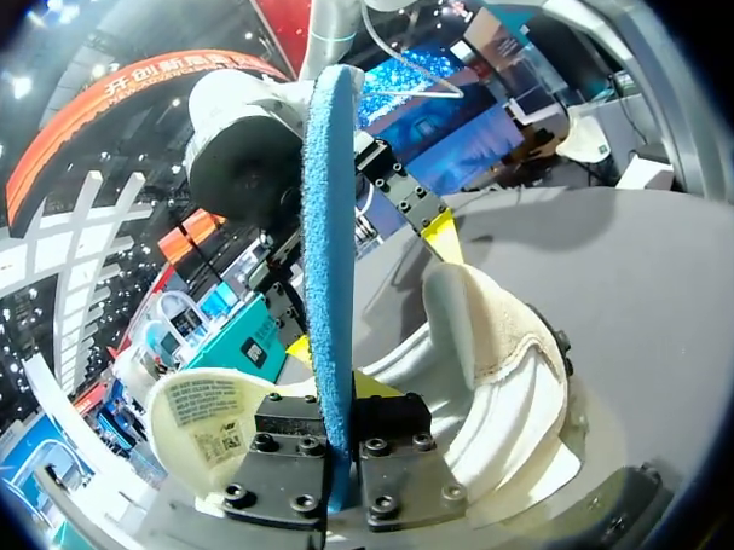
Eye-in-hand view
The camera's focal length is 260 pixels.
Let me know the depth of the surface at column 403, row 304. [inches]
15.2
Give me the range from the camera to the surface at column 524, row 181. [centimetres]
249.2
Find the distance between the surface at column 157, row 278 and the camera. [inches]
202.1
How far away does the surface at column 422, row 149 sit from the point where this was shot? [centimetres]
223.7
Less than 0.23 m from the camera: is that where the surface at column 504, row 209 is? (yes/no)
No
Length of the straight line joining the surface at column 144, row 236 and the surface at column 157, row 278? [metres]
1.227
